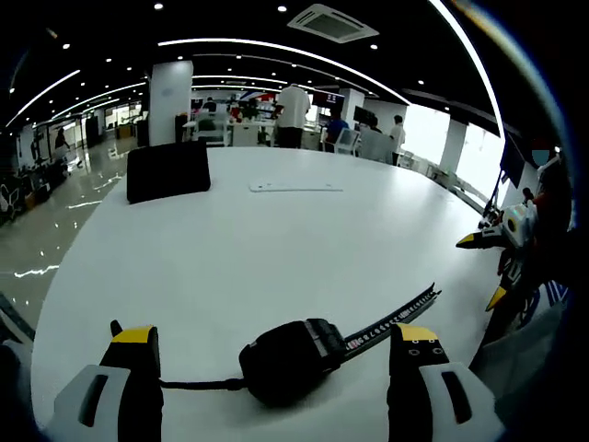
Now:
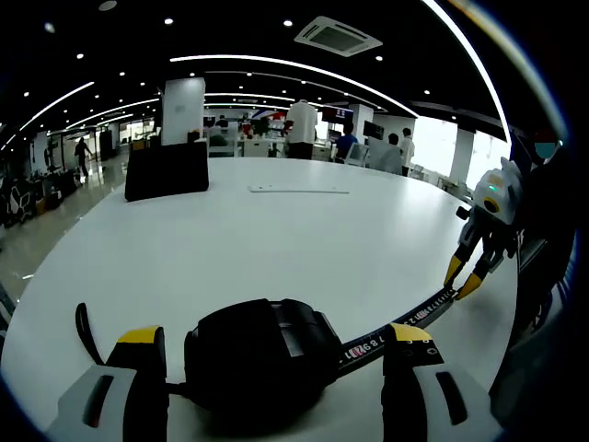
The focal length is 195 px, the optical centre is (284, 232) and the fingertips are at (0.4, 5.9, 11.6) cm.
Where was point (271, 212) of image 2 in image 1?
[274, 215]
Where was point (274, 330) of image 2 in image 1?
[309, 341]
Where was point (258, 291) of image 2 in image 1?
[266, 290]
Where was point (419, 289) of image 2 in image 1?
[406, 284]
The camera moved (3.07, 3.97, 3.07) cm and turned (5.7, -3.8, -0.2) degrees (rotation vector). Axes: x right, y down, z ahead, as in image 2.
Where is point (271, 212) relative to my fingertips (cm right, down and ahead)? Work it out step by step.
Match in image 1: (274, 215)
Lens distortion: small
Corrected for the turn = (274, 215) rotated by (-5.7, 3.8, 0.2) degrees = (287, 234)
Shift in y = 234 − 212 = 22 px
Pixels from centre = 234 − 232 = 2 px
Depth = (focal length × move down − pixels from centre × move ahead) ÷ shift = (195 × 3.97 − 2 × 3.07) ÷ 22 = (774.15 − 6.14) ÷ 22 = 768.01 ÷ 22 = 34.9 cm
Right of the camera = (x − centre x) × depth ÷ focal length = (271 − 284) × 34.9 ÷ 195 = -2.3 cm
Down from the camera = (y − centre y) × depth ÷ focal length = (212 − 232) × 34.9 ÷ 195 = -3.6 cm
From the fingertips = (right, down, depth) − fingertips = (-2.3, -3.6, 34.9) − (0.4, 5.9, 11.6) = (-2.7, -9.5, 23.3) cm
Between the fingers? no
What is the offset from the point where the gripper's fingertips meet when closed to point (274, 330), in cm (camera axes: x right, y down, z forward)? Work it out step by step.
Match in image 1: (309, 341)
Lens distortion: too large to triangulate
Depth by eye ≈ 7.2 cm
Right of the camera ≈ -0.4 cm
Down from the camera ≈ 3.9 cm
From the fingertips = (right, down, depth) − fingertips = (-0.4, 3.9, 7.2) − (0.4, 5.9, 11.6) = (-0.8, -2.0, -4.4) cm
Between the fingers? no
